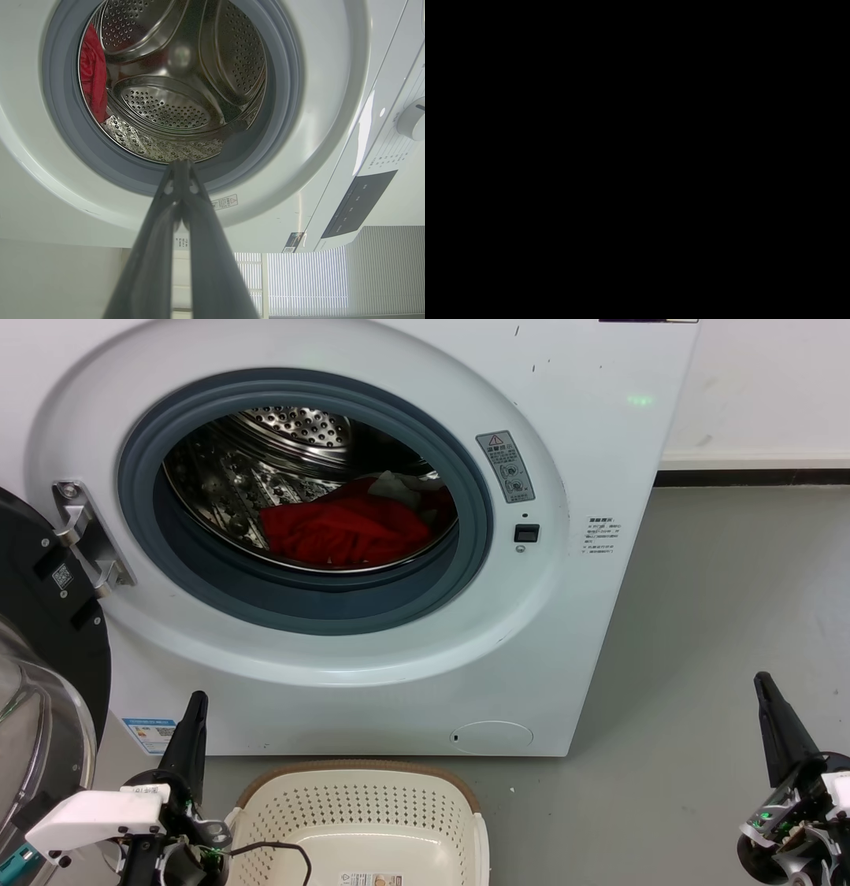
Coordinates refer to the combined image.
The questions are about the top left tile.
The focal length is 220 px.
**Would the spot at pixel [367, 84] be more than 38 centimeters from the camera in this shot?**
no

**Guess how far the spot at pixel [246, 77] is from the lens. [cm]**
The depth is 64 centimeters.

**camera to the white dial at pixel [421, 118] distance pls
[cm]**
Depth: 30 centimeters.

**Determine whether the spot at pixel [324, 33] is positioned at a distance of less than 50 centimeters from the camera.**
yes

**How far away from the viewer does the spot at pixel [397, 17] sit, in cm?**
Roughly 24 centimeters from the viewpoint.

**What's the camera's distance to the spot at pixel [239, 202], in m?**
Looks like 0.40 meters.

